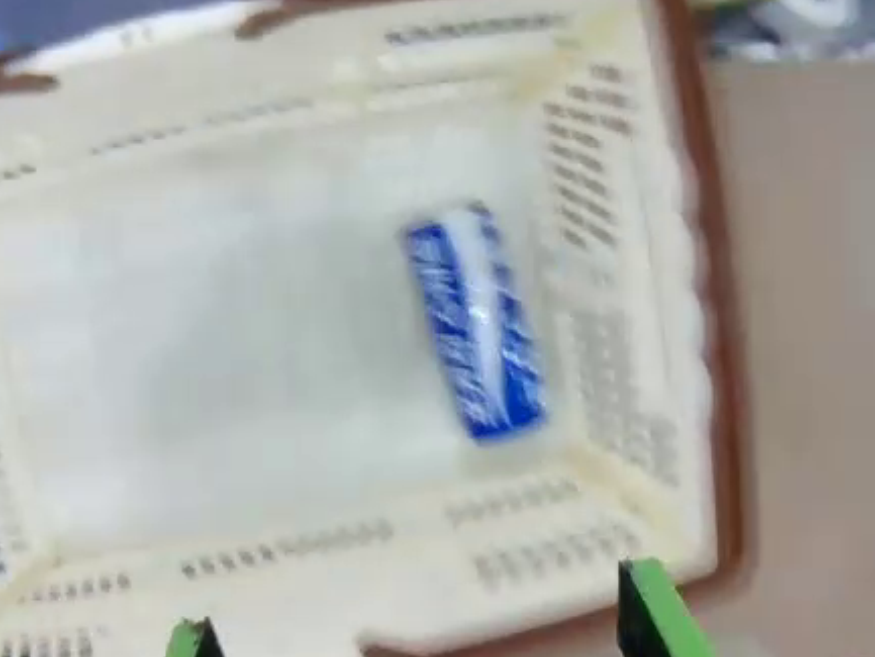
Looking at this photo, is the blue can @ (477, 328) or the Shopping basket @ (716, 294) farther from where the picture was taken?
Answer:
The blue can is further away.
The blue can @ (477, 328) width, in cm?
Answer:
Close to 5.7 cm.
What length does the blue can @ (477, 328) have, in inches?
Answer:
Looks like 5.4 in.
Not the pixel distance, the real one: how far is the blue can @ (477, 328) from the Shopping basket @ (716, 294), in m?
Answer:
Just about 0.189 m.
